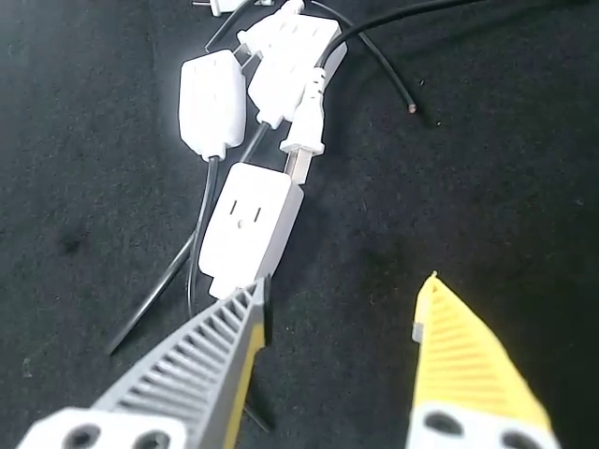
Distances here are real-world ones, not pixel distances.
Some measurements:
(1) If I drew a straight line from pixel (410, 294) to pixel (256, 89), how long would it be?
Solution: 11.7 cm
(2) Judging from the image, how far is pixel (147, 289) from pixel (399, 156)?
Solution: 13.2 cm
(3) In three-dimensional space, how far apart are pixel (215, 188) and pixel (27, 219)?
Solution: 12.6 cm
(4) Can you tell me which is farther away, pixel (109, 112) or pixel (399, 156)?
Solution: pixel (109, 112)
